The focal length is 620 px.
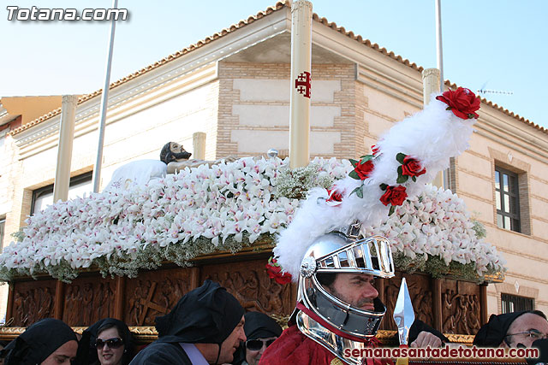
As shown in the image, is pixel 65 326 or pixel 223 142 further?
pixel 223 142

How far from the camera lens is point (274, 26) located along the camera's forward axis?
501 inches

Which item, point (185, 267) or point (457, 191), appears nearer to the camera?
point (185, 267)

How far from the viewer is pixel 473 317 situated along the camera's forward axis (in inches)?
176

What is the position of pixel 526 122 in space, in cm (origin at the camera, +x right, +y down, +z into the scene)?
(694, -165, 1720)

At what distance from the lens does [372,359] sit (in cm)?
269

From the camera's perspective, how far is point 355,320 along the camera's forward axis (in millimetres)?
2633

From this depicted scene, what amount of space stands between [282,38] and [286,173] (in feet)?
31.1

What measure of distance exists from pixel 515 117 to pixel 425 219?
1418 centimetres

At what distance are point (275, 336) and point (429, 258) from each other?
3.62 feet

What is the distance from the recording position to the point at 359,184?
2787 mm

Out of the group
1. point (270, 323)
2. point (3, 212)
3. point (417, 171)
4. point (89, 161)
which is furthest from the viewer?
point (3, 212)

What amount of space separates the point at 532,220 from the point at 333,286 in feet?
53.1

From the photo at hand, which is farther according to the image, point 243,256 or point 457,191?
point 457,191

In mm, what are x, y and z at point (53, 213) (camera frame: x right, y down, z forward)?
(-1818, 254, 5152)

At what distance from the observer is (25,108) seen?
67.8 feet

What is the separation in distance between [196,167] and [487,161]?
13.6 meters

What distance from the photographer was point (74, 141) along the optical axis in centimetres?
1775

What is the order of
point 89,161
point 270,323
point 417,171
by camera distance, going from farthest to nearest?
point 89,161 > point 270,323 > point 417,171

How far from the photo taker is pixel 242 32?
43.8 ft

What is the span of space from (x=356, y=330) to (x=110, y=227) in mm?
2514

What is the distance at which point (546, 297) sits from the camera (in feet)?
56.2

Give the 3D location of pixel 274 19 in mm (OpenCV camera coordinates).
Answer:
(9, -3326, 12711)
